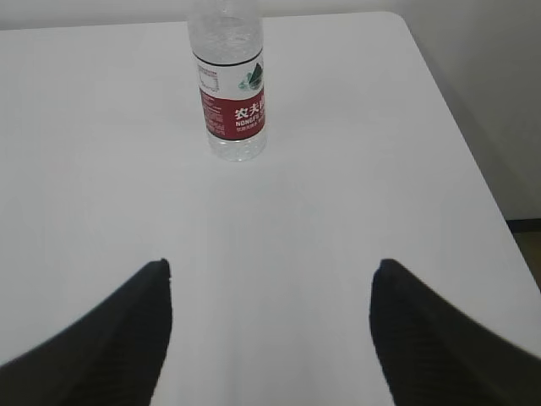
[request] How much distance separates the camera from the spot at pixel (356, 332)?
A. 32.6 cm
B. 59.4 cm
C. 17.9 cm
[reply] A. 32.6 cm
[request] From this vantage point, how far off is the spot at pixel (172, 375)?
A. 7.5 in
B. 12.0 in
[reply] B. 12.0 in
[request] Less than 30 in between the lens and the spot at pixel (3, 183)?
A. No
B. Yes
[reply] B. Yes
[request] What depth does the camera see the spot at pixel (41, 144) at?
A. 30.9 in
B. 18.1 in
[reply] B. 18.1 in
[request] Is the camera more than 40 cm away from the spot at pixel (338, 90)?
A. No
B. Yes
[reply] B. Yes
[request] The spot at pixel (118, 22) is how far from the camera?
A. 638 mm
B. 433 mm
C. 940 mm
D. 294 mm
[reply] A. 638 mm
